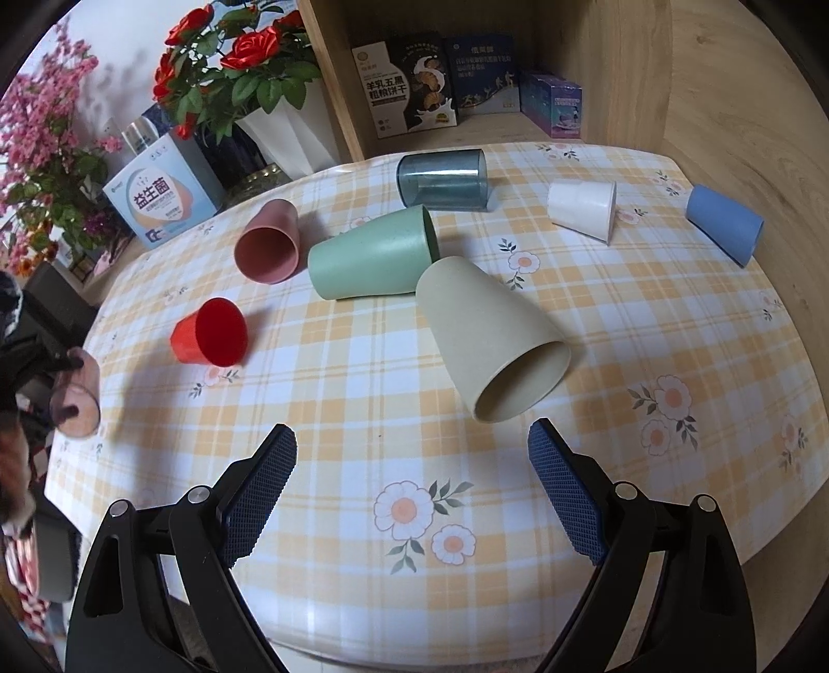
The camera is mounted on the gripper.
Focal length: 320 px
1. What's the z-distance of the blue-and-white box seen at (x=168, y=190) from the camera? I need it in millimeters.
The camera is 490 millimeters from the blue-and-white box seen at (x=168, y=190).
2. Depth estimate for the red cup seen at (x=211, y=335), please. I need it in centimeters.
Somewhere near 25.5 centimeters.
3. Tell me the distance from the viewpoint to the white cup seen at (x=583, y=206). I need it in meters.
It's about 0.248 meters away.
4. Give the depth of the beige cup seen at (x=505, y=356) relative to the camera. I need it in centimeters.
The beige cup seen at (x=505, y=356) sits about 15.3 centimeters away.
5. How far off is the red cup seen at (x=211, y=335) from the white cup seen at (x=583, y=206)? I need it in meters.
roughly 0.365 meters
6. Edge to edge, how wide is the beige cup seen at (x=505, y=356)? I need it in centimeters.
I'd estimate 6.3 centimeters.
